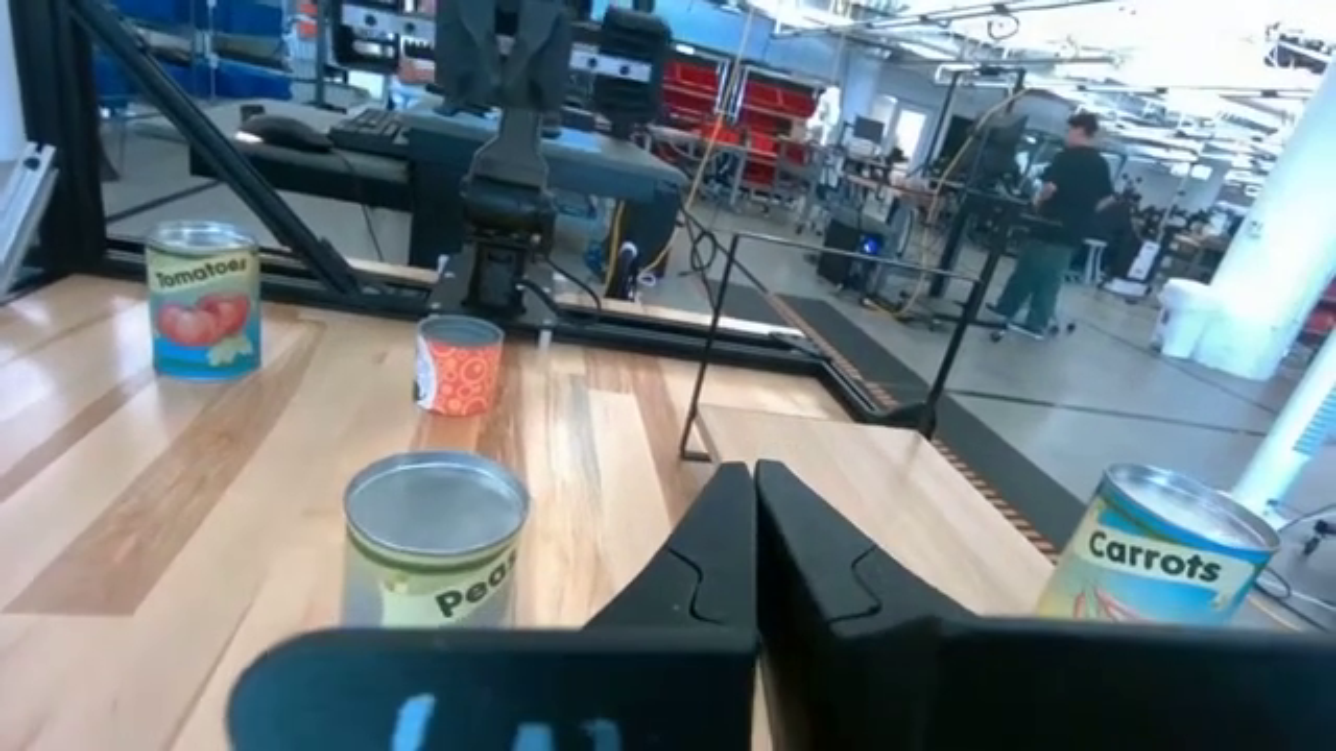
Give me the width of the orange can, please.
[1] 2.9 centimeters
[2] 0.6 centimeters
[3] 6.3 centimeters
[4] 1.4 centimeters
3
